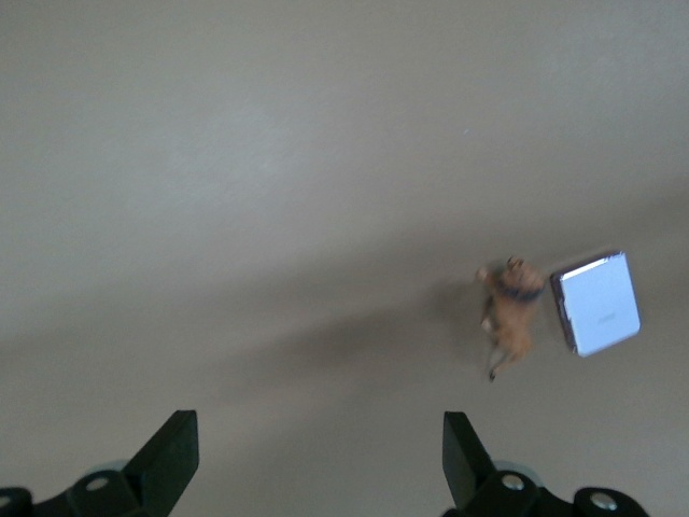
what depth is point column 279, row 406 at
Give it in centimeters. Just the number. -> 39.5
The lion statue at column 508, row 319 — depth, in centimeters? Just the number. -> 39.8
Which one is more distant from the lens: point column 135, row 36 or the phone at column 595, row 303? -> phone at column 595, row 303
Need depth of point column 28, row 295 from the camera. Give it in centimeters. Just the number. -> 35.3
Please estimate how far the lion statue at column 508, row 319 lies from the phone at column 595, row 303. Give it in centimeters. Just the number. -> 9.3
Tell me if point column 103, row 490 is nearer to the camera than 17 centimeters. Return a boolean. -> True
